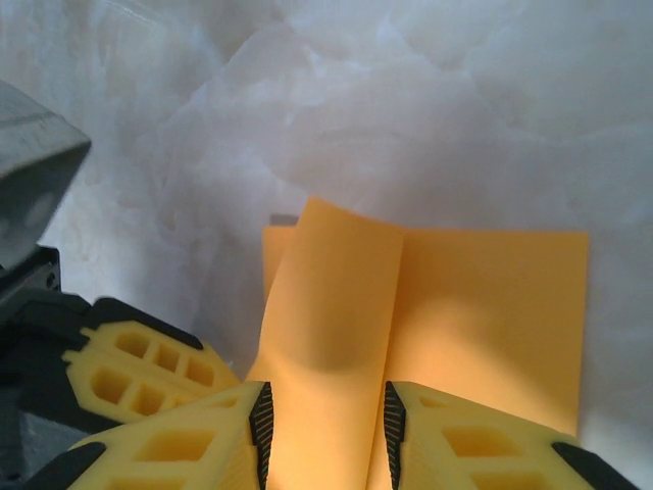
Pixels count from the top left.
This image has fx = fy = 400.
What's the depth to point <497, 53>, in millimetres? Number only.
99
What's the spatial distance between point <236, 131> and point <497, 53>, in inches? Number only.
3.7
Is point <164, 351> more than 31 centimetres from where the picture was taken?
No
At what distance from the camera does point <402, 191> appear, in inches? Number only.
4.6
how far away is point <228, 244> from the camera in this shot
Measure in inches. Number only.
6.3
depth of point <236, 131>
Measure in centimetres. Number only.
15.4
